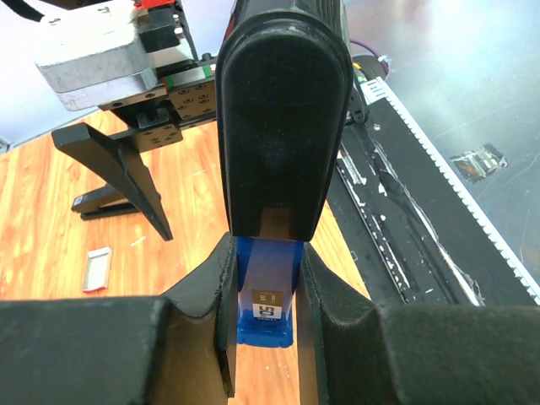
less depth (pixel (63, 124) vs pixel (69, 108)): pixel (69, 108)
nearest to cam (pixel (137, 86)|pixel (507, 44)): pixel (137, 86)
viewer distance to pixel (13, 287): 542 mm
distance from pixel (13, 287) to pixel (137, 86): 580 mm
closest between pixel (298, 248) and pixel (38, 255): pixel (298, 248)
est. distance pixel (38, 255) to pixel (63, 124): 367 mm
